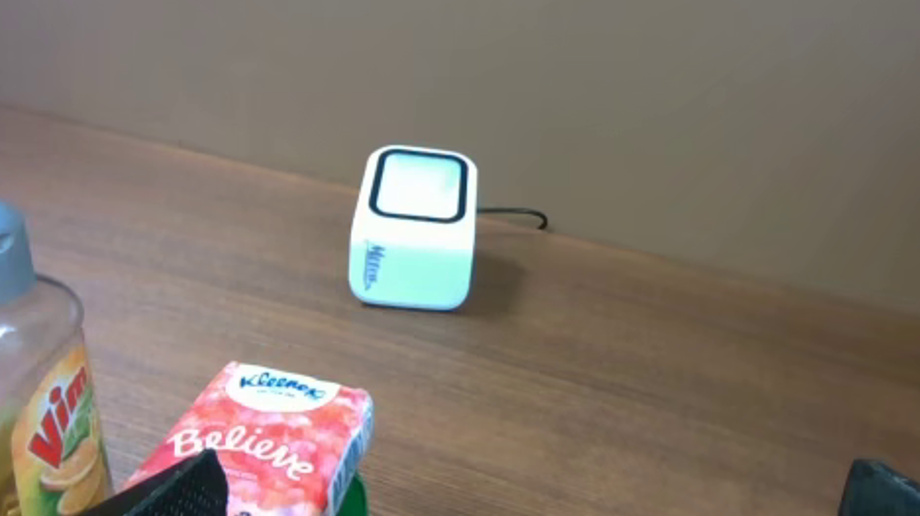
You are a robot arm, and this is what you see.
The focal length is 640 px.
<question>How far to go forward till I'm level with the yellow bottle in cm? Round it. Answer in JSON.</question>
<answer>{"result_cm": 8}</answer>
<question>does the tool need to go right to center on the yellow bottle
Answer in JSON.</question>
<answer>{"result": false}</answer>
